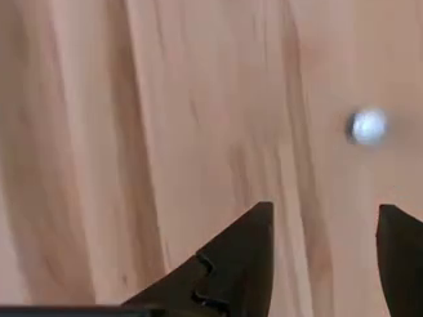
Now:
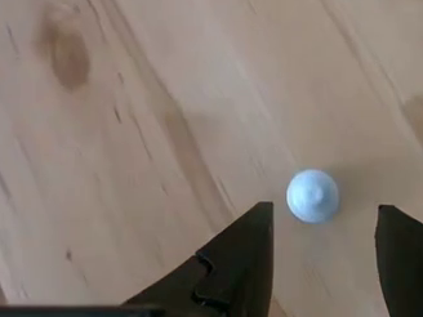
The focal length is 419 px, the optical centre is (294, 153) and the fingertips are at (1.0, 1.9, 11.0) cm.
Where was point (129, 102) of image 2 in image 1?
[265, 19]
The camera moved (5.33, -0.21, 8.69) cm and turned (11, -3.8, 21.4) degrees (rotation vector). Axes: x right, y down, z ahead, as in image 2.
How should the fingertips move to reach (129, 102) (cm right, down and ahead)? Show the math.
Same point in image 1: (265, 19)
Lens distortion: small
With the camera's turn undone = (265, 19) rotated by (-11, 3.8, -21.4) degrees = (263, 116)
Shift in x = 263 - 129 = 134 px
Pixels from centre = 263 - 294 = -31 px
Depth = (focal length * move right - pixels from centre * move ahead) / shift = (419 * 5.33 - (-31) * 8.69) / 134 = (2233.27 - (-269.39)) / 134 = 2502.66 / 134 = 18.7 cm
Right of the camera = (x - centre x) * depth / focal length = (129 - 294) * 18.7 / 419 = -7.4 cm
Down from the camera = (y - centre y) * depth / focal length = (102 - 153) * 18.7 / 419 = -2.3 cm
Offset = (right, down, depth) - fingertips = (-7.4, -2.3, 18.7) - (1.0, 1.9, 11.0) = (-8.4, -4.2, 7.7) cm
Is that point where the fingertips would close? no
